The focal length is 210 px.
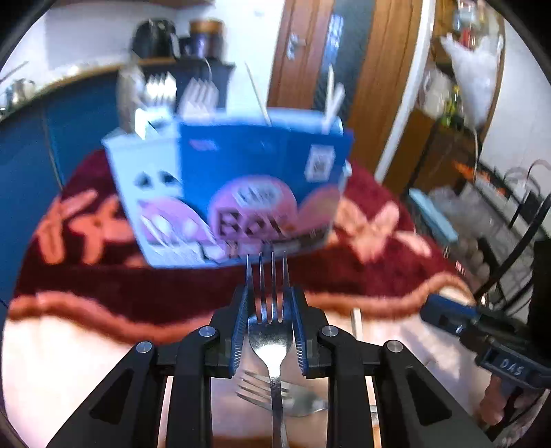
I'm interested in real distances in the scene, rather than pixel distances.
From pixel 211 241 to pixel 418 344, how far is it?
20.7 centimetres

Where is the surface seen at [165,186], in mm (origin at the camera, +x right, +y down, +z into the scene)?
(-69, -32, 125)

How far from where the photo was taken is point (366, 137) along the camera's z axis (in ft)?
4.075

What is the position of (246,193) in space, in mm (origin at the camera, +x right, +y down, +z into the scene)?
(-16, -27, 139)

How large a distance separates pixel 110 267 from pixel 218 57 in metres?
1.449

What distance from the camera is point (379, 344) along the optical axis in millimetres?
143

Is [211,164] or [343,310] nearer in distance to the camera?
[211,164]

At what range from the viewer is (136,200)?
128 millimetres

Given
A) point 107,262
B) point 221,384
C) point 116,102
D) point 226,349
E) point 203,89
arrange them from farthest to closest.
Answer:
point 116,102 > point 107,262 > point 203,89 > point 221,384 > point 226,349

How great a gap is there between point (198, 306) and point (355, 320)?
0.125 metres

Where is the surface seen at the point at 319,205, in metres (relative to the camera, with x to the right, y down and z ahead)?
(0.039, -0.024, 0.169)

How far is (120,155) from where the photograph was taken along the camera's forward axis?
0.107m

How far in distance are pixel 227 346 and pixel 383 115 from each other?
1531mm

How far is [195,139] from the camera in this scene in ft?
0.360

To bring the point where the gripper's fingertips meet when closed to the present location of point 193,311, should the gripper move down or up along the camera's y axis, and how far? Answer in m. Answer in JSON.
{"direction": "down", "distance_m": 0.022}

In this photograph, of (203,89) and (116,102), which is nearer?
(203,89)

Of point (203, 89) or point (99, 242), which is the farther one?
point (99, 242)

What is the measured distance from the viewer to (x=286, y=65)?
1046mm

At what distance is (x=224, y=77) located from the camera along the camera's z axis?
109.6 centimetres

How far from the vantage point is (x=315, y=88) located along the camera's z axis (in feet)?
3.661

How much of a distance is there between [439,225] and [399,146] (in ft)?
3.107

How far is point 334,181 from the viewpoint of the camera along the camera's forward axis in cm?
16.0

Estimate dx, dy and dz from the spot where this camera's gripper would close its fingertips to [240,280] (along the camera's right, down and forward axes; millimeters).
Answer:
(-25, 3, 42)

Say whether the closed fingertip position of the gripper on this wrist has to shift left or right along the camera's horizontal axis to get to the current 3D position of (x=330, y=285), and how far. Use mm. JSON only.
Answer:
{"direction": "right", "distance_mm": 54}

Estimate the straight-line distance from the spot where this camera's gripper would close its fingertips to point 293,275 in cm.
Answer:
5.7

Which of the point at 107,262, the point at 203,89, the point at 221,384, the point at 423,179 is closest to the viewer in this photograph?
the point at 221,384

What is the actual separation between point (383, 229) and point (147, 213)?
301 mm
